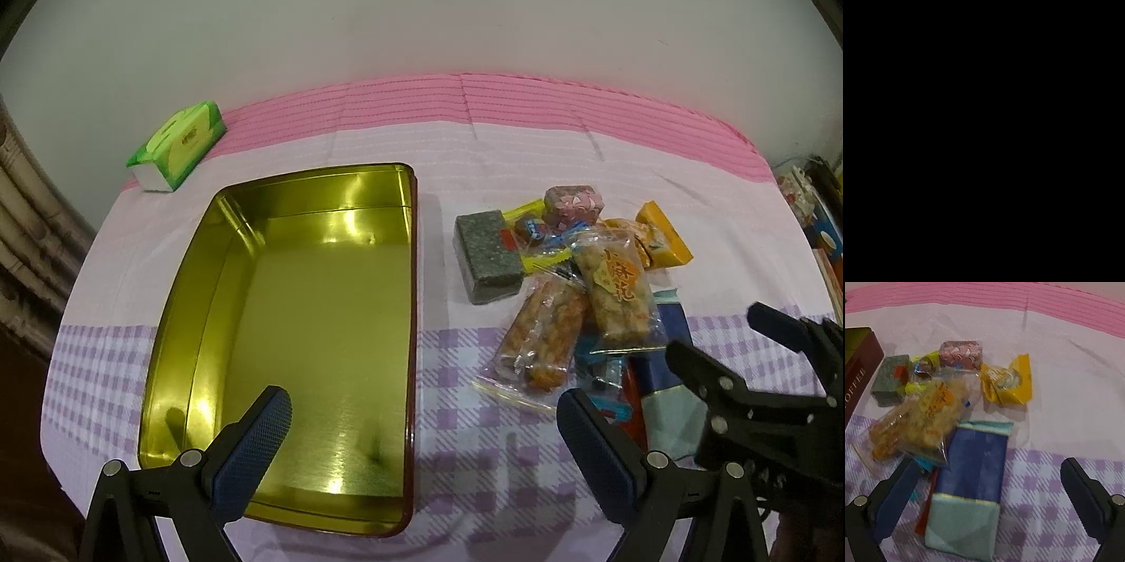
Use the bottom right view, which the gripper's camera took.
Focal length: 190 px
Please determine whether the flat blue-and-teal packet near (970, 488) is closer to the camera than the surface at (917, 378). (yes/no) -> Yes.
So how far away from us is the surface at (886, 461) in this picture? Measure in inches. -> 6.9
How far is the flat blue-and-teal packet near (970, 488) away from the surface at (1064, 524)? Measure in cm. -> 9.3
